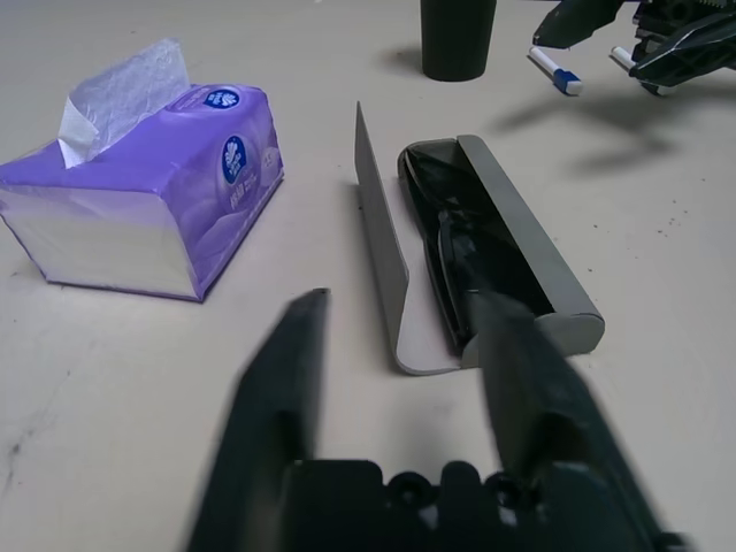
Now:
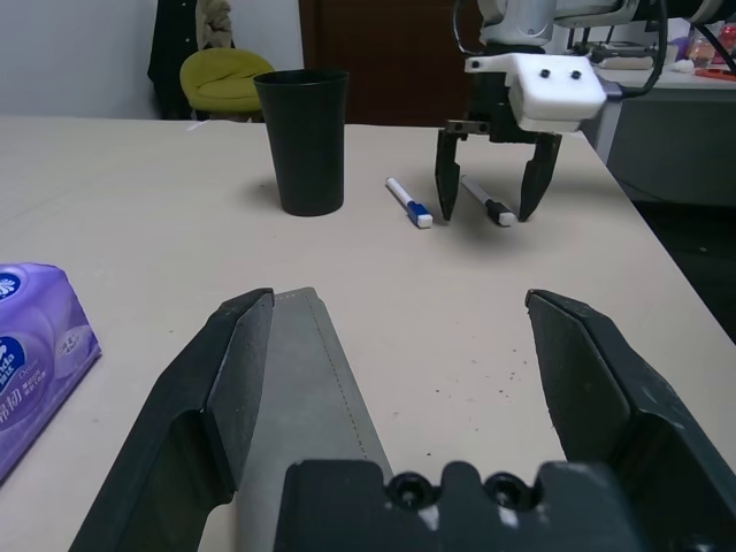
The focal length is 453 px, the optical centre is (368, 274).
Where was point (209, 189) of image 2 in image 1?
[347, 54]
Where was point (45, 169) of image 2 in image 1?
[189, 35]
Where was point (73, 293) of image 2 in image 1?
[270, 116]
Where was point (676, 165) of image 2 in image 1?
out of view
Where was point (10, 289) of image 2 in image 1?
[233, 101]
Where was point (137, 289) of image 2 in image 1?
[300, 133]
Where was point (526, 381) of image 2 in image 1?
[684, 227]
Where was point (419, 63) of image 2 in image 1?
out of view
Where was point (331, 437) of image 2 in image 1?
[515, 235]
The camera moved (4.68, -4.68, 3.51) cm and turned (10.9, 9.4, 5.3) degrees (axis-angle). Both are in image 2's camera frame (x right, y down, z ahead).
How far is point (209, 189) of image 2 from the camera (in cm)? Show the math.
Same point in image 1: (347, 54)
Lens distortion: small
Corrected for the turn = (347, 54) rotated by (-10.9, -9.4, -5.3) degrees = (260, 155)
Disparity in x = 260 - 209 = 51 px
Pixels from centre = 260 - 368 = -108 px
Depth = (focal length × move right - pixels from centre × move ahead) / disparity = (453 × 4.68 - (-108) × 3.51) / 51 = (2120.04 - (-379.08)) / 51 = 2499.12 / 51 = 49.0 cm
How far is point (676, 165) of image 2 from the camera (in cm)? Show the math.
Same point in image 1: out of view, so can't triangulate
Estimated depth ≈ 197.7 cm
